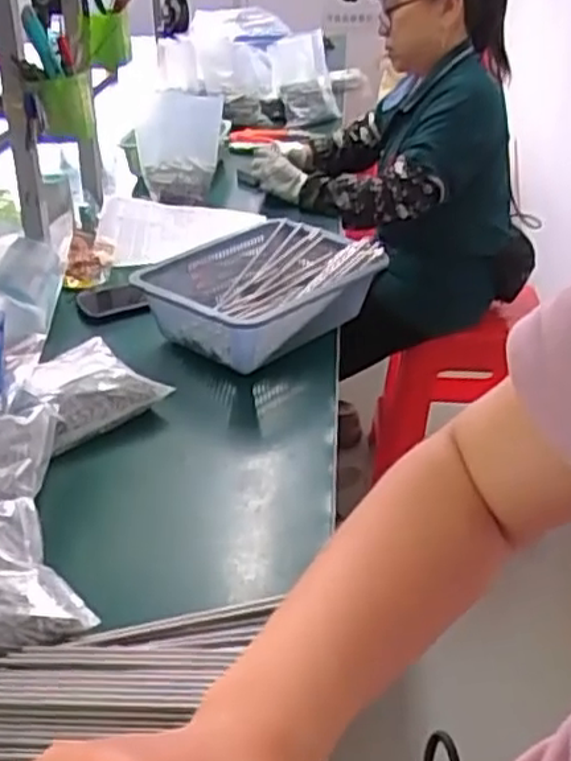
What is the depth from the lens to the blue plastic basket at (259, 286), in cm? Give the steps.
Opposite edges: (175, 344), (375, 244)
Real size across the view ≈ 31.0 cm
Size in the image = √((375 − 175)² + (344 − 244)²) = 224 px
Focal length ≈ 810 px
Depth = focal length × real size / size in the image = 810 × 31.0 / 224 = 112.1 cm
